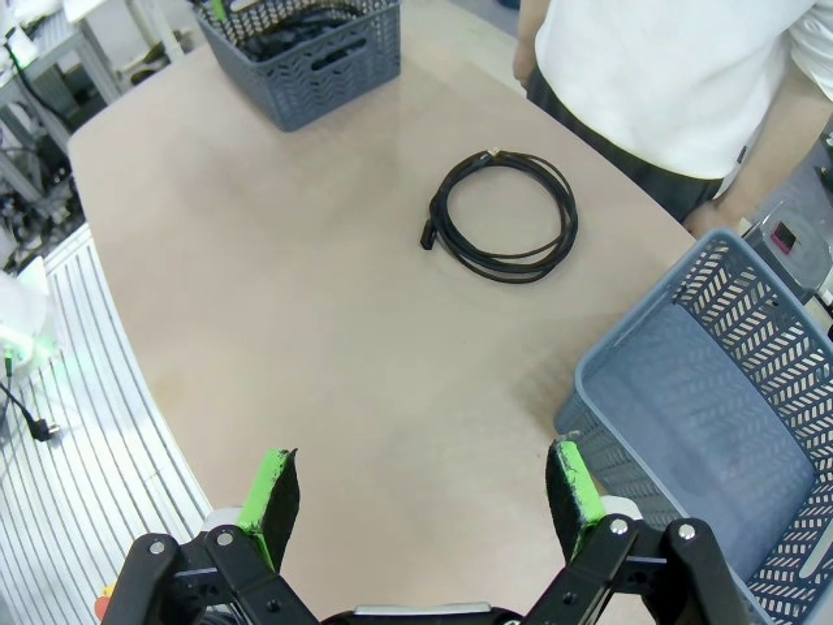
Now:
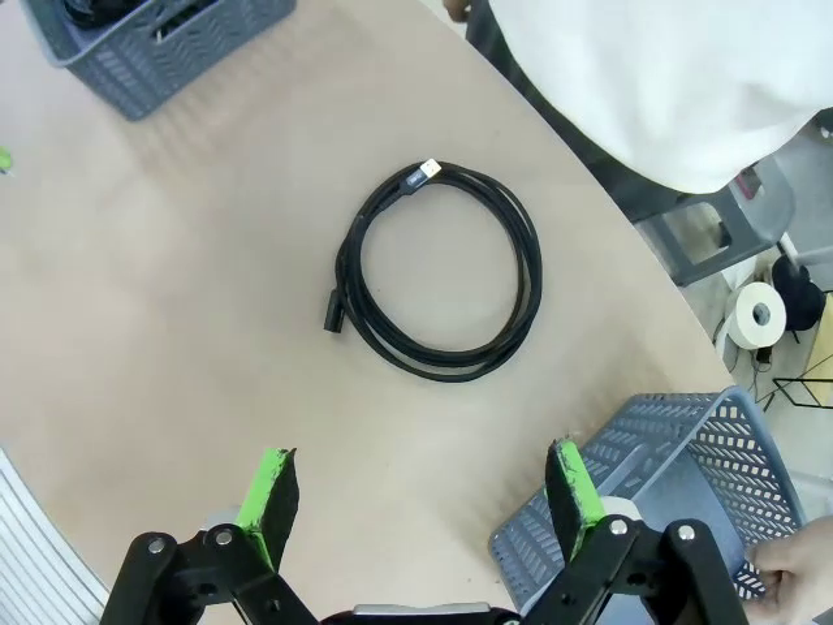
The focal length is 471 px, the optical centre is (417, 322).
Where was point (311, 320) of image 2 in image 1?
[412, 244]
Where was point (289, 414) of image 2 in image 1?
[390, 304]
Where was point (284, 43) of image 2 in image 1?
[393, 93]
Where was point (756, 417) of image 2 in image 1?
[749, 253]
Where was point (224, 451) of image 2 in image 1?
[333, 331]
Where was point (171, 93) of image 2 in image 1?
[316, 116]
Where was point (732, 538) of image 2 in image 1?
[793, 451]
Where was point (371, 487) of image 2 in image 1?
[451, 361]
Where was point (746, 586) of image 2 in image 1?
[820, 493]
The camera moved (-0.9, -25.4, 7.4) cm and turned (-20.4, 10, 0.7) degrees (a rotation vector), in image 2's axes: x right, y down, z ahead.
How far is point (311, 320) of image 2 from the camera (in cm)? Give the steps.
In image 1: (412, 244)
Lens distortion: small
With the camera's turn undone = (412, 244) rotated by (20.4, -10, -0.7) degrees = (319, 49)
Shift in y = 49 - 320 = -271 px
Pixels from centre = 49 - 322 = -273 px
Depth = (focal length · move down - pixels from centre · move ahead) / shift = (471 · (-25.4) - (-273) · 7.4) / (-271) = (-11963.4 - (-2020.2)) / (-271) = -9943.2 / (-271) = 36.7 cm
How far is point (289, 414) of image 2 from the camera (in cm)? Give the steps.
In image 1: (390, 304)
Lens distortion: small
With the camera's turn undone = (390, 304) rotated by (20.4, -10, -0.7) degrees = (298, 123)
Shift in y = 123 - 414 = -291 px
Pixels from centre = 123 - 322 = -199 px
Depth = (focal length · move down - pixels from centre · move ahead) / shift = (471 · (-25.4) - (-199) · 7.4) / (-291) = (-11963.4 - (-1472.6)) / (-291) = -10490.8 / (-291) = 36.1 cm
